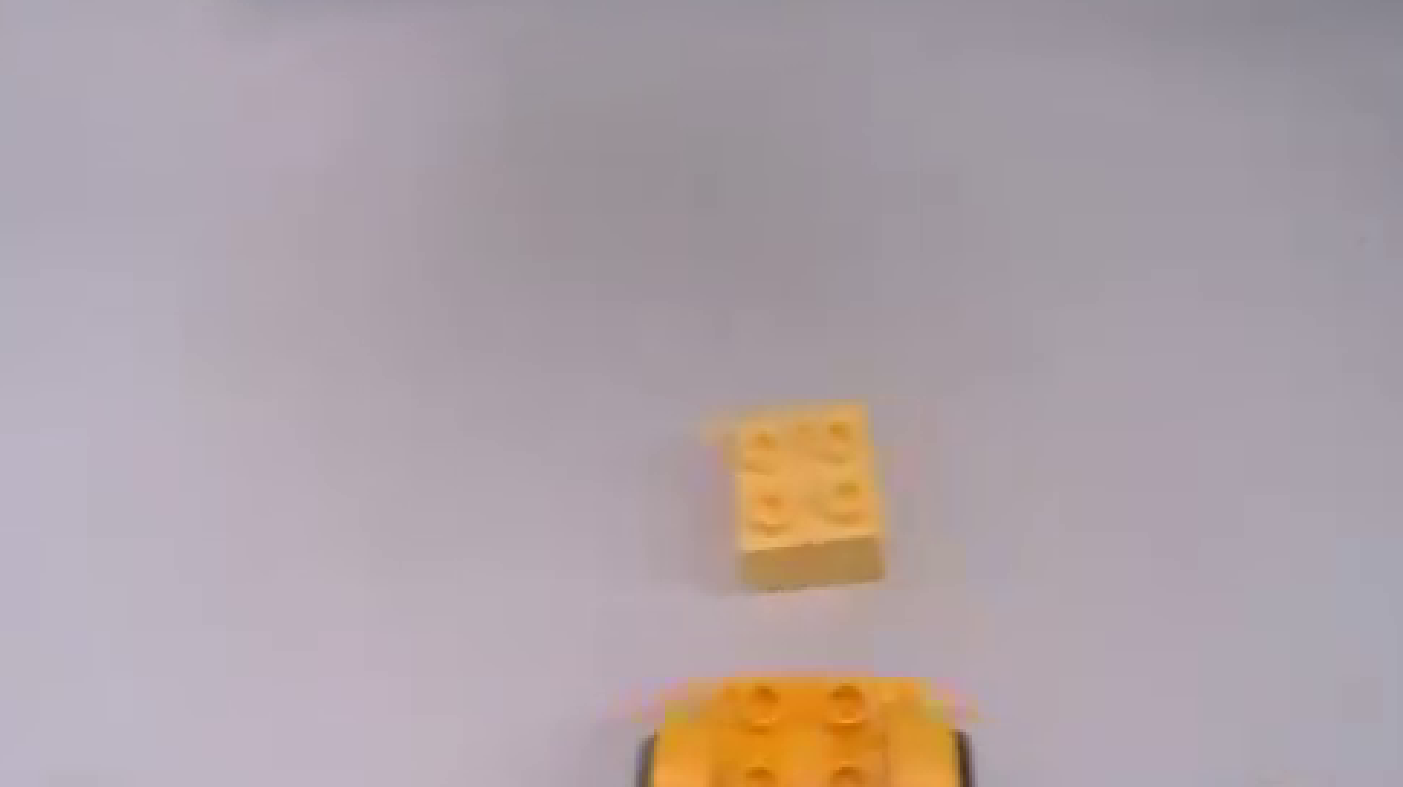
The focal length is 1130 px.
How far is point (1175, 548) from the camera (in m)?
0.249
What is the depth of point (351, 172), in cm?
37.6
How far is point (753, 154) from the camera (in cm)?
34.9
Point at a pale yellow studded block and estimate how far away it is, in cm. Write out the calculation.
Pixel: (805, 487)
Opposite edges: (799, 410), (815, 586)
Size in pixels = sqrt((815 - 799)**2 + (586 - 410)**2) = 177 px
Actual size ~ 4.1 cm
Depth = focal length * actual size / size in pixels = 1130 * 4.1 / 177 = 26.2 cm
